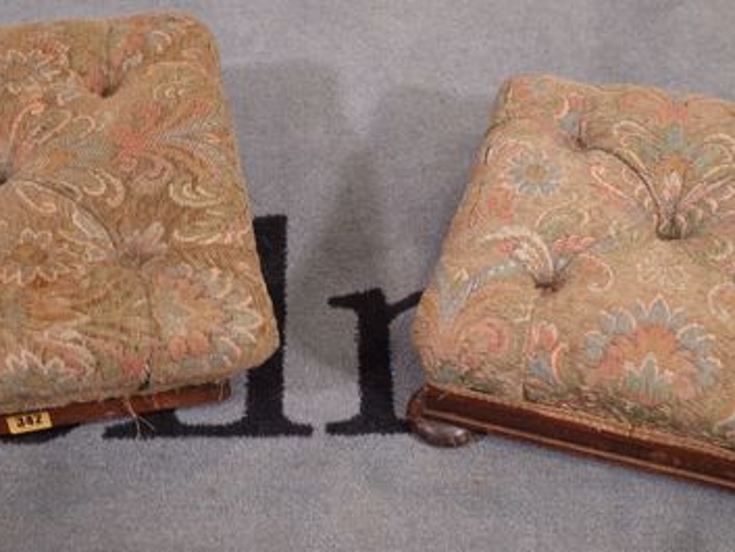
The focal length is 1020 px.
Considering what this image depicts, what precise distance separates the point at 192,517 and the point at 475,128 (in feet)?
2.04

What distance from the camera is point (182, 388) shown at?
0.98m

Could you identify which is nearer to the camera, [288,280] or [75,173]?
[75,173]

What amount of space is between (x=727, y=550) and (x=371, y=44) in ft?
2.59

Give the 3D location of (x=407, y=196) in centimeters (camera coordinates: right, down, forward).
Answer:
(5, -10, 126)

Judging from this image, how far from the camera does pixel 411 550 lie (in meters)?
1.02

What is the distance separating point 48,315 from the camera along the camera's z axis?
33.6 inches

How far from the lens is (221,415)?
42.9 inches

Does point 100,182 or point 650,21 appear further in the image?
point 650,21

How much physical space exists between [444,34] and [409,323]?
19.0 inches

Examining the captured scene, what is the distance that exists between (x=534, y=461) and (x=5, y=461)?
553 mm

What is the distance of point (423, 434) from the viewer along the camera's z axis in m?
1.05

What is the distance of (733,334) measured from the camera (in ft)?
2.85

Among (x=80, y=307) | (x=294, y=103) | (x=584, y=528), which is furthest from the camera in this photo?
(x=294, y=103)

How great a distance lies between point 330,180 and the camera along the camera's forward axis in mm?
1276

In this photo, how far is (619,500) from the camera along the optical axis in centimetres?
105

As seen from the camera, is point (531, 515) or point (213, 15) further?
point (213, 15)

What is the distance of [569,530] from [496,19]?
0.75 m

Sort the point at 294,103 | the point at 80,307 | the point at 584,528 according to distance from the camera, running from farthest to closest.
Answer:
the point at 294,103 > the point at 584,528 > the point at 80,307

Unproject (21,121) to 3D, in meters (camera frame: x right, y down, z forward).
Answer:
(-0.34, -0.15, 0.98)

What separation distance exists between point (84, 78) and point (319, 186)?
35 centimetres

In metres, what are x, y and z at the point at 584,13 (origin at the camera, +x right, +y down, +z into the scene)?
(0.31, -0.37, 1.46)

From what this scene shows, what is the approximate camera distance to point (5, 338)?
2.78ft
